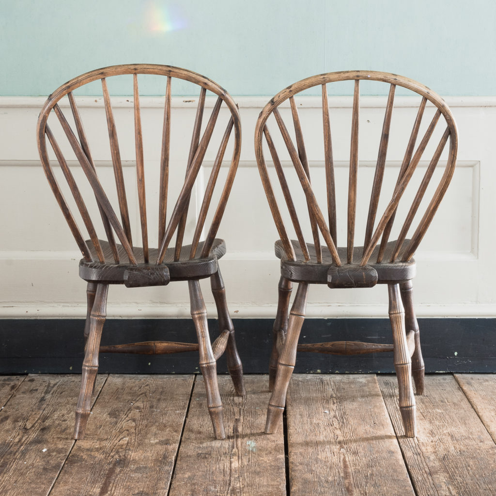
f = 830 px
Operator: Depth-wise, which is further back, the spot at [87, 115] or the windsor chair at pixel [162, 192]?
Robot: spot at [87, 115]
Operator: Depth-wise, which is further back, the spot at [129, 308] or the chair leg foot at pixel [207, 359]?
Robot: spot at [129, 308]
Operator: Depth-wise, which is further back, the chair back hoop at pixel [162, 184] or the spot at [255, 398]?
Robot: spot at [255, 398]
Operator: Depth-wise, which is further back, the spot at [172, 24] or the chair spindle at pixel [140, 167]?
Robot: spot at [172, 24]
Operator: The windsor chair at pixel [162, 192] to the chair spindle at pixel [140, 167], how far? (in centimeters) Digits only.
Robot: 8.6
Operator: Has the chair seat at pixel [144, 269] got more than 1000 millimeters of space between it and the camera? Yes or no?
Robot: yes
